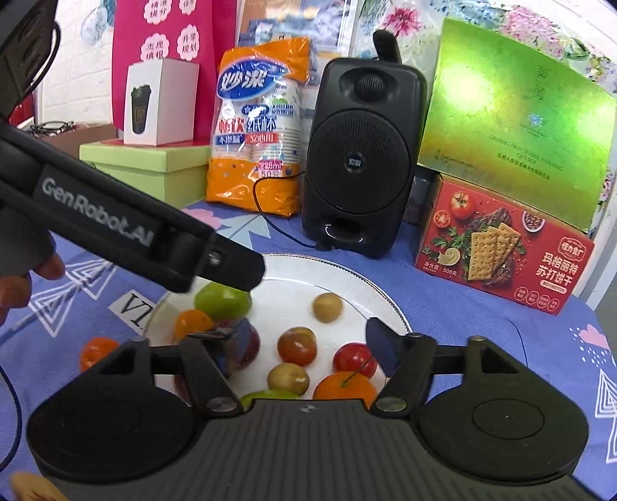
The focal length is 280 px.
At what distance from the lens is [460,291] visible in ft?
0.954

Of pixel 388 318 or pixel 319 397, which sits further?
pixel 388 318

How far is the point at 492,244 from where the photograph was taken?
0.893 ft

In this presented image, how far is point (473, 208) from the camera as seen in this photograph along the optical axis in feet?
0.876

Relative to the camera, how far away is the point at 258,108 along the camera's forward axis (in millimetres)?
355

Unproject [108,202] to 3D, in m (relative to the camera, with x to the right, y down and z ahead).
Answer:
(-0.058, -0.014, 0.068)

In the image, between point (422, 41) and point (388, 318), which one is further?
point (422, 41)

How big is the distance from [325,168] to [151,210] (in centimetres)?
25.4

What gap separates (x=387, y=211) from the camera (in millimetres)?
303

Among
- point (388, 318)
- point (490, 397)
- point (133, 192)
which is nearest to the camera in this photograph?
point (490, 397)

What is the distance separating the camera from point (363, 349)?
184mm

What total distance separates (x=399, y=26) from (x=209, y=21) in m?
0.284

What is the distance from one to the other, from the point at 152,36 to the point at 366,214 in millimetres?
528

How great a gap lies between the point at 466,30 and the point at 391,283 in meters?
0.322

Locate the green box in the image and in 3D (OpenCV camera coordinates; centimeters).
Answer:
(513, 115), at (24.1, -16.0, 24.8)

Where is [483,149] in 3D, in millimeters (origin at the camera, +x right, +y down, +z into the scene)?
(206, -119, 281)

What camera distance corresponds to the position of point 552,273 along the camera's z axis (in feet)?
0.824

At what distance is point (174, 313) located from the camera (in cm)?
20.8
